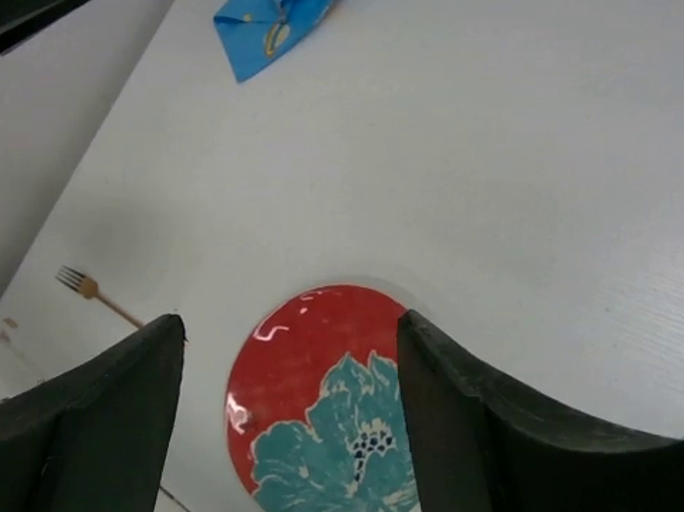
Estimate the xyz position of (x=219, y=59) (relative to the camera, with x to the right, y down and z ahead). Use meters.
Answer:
(-0.157, -0.252, 0.712)

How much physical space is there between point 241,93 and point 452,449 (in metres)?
0.64

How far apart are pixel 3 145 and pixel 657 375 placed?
75.4cm

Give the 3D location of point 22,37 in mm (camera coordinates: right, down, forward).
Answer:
(-218, -149, 369)

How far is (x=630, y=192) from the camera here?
0.47m

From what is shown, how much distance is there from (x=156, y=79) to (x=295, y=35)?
8.41 inches

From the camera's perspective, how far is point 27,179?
73.9cm

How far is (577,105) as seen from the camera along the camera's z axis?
1.661ft

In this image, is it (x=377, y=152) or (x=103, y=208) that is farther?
(x=103, y=208)

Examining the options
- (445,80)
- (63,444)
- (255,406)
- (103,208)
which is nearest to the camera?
(63,444)

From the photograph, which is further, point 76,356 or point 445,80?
point 76,356

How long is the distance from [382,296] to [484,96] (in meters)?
0.22

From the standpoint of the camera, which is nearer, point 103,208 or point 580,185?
point 580,185

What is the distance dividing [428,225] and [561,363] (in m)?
0.16

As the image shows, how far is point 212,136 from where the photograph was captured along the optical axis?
672 mm

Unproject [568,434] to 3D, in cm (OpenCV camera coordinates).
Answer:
(2.8, 2.2, 7.2)

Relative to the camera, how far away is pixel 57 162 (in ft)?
2.51

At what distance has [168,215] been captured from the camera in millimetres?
660

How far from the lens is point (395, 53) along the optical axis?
23.75 inches

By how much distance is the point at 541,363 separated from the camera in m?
0.45

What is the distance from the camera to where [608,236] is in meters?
0.46

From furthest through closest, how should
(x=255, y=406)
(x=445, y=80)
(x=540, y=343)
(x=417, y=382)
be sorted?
(x=445, y=80), (x=255, y=406), (x=540, y=343), (x=417, y=382)

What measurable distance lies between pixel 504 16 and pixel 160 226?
43.7 centimetres
